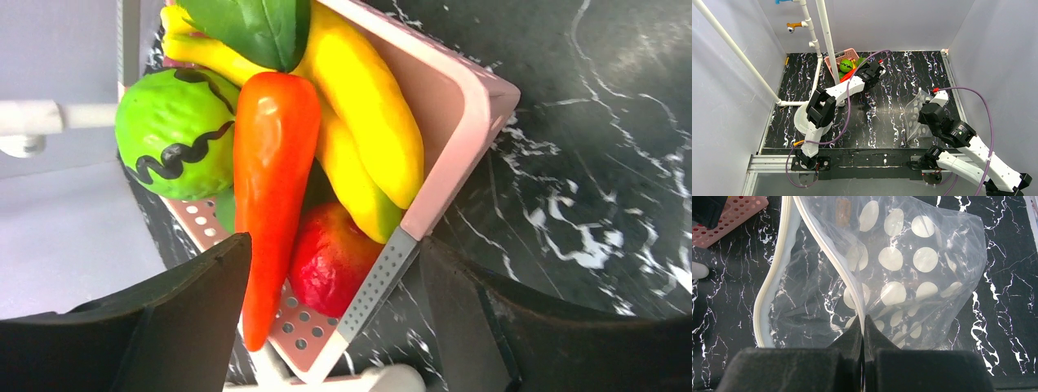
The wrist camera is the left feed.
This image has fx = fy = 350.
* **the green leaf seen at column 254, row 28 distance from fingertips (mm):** 104
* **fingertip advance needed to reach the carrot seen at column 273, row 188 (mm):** 36
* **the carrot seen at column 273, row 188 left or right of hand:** left
